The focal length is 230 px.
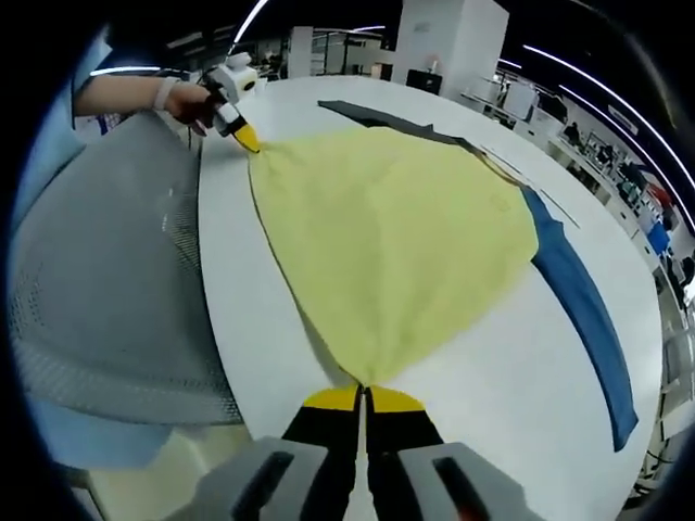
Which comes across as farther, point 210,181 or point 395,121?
point 395,121

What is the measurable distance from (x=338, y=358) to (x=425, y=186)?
8.51 inches

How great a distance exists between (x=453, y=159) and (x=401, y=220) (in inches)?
8.23

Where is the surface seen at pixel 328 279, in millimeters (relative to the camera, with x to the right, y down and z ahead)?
(-23, 1, 170)

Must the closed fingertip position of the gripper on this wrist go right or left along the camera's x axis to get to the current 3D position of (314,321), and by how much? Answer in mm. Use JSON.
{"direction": "left", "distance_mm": 41}

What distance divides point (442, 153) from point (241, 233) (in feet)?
1.07

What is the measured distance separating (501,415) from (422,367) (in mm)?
72

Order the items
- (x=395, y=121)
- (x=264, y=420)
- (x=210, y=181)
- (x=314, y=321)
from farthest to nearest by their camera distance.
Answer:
(x=395, y=121), (x=210, y=181), (x=314, y=321), (x=264, y=420)

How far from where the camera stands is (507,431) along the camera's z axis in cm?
10.9

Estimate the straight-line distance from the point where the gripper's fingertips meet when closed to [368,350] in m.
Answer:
0.02

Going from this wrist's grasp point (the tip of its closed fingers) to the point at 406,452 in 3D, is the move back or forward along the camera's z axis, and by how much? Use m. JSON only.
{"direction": "back", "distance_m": 0.077}

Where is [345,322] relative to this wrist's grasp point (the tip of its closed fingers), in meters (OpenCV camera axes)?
(-0.020, -0.026, 0.023)

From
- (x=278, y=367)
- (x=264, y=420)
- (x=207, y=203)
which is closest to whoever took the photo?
(x=264, y=420)

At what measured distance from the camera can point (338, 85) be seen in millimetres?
775

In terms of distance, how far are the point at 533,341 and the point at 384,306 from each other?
0.14m

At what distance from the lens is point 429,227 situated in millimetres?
210

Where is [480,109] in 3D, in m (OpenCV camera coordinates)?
(1.469, -2.054, 1.921)

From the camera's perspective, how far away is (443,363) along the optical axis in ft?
0.46

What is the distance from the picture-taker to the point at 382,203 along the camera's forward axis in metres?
0.23

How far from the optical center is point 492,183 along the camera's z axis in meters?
0.29

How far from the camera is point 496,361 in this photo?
141mm

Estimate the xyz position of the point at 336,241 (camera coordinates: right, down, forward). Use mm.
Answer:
(-19, -31, 190)

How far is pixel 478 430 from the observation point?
0.11 metres

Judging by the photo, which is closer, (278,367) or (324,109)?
(278,367)

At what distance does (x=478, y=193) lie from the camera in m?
0.26

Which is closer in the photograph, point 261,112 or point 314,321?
point 314,321
